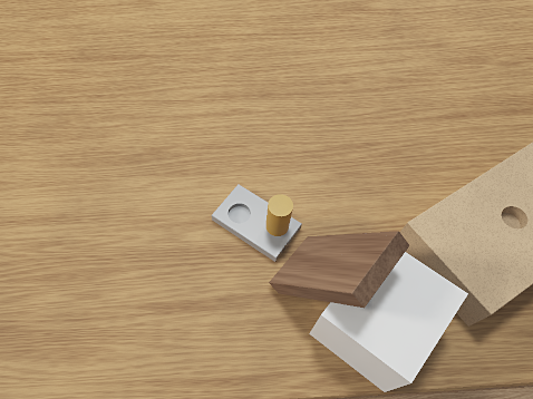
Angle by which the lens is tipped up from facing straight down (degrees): 30
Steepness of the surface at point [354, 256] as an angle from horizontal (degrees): 56
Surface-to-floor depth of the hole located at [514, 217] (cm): 1.2
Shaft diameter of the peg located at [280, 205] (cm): 2.3
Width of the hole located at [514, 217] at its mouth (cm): 2.3
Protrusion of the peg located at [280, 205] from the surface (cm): 4.2
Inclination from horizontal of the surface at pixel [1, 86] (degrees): 0
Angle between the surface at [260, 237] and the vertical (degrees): 89
